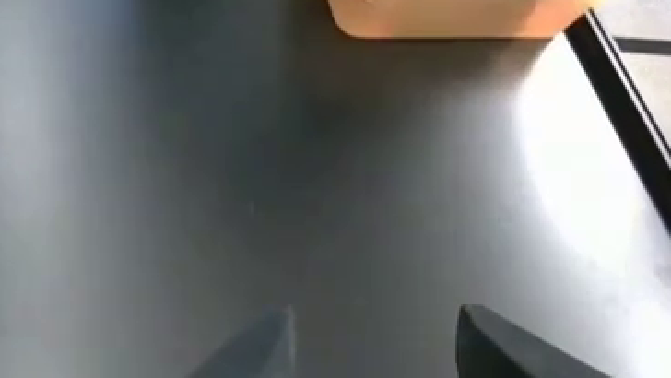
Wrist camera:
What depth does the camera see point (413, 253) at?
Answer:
The depth is 413 mm.
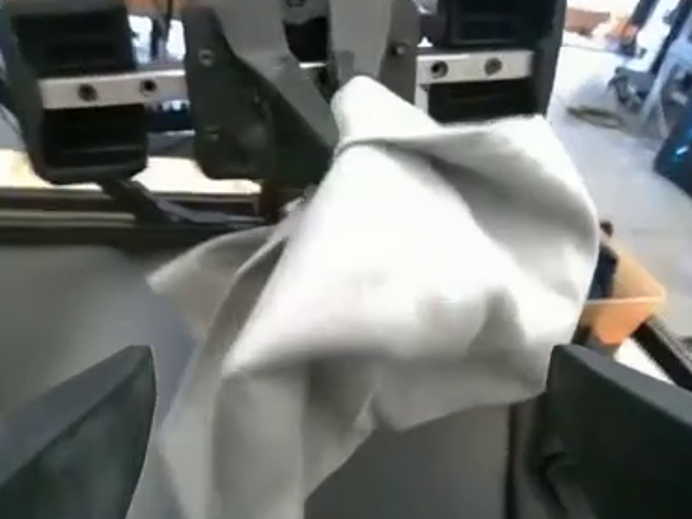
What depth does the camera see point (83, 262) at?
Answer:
The depth is 582 mm.
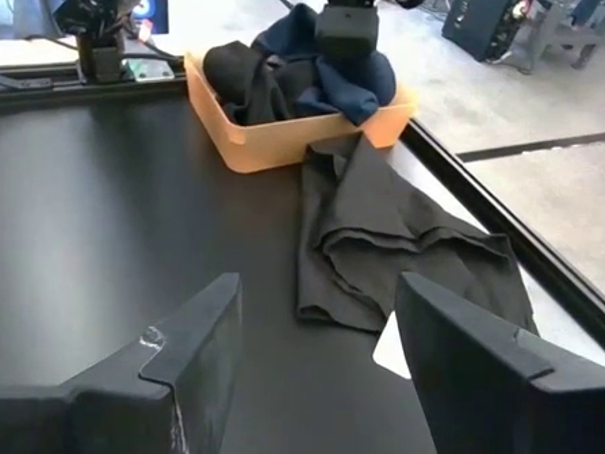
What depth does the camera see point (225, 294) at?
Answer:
The depth is 90 mm.
